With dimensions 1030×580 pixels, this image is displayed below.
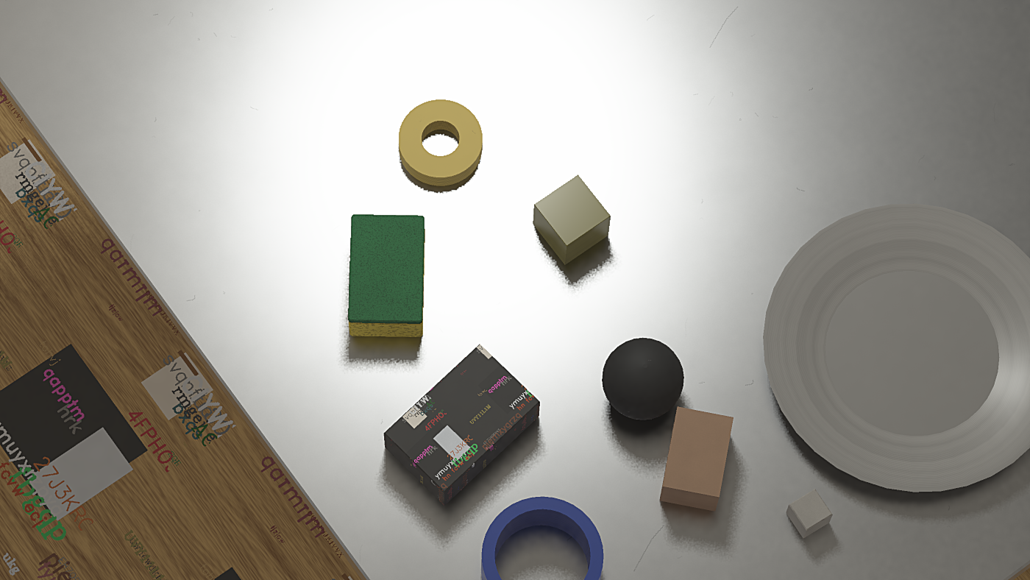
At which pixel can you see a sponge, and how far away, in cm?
[386,275], 255.2 cm

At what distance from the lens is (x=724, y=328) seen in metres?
2.584

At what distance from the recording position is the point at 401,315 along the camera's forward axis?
100.04 inches

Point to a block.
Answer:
(696,458)

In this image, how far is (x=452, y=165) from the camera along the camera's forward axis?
2609 millimetres

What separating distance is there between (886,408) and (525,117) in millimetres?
393

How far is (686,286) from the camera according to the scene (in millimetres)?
2596

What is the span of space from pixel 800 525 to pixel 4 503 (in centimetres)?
104.3

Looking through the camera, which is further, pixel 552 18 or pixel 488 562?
pixel 552 18

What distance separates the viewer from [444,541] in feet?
8.264

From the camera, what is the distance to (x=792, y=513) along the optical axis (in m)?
2.512

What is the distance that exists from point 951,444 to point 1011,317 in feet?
0.401

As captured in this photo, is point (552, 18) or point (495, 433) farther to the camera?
point (552, 18)

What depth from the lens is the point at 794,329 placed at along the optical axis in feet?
8.434

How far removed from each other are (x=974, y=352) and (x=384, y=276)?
49.1cm

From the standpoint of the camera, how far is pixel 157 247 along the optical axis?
8.531ft

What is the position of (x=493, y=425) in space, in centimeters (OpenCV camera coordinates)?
(-1.7, 10.9, 251.0)

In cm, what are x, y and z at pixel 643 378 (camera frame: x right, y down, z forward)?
(10.3, 7.1, 250.0)
